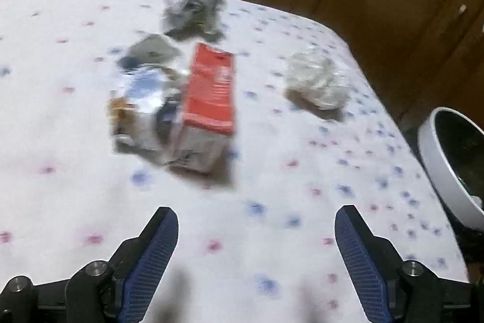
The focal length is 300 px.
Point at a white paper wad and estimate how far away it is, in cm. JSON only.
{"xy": [318, 79], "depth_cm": 26.8}
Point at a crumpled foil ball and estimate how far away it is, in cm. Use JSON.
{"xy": [191, 5], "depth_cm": 28.1}
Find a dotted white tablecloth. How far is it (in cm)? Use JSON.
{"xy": [28, 155], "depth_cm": 15.7}
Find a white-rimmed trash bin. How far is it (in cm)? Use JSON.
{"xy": [466, 169], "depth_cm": 40.4}
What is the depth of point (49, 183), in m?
0.152
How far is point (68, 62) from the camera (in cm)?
22.1
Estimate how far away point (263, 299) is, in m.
0.153
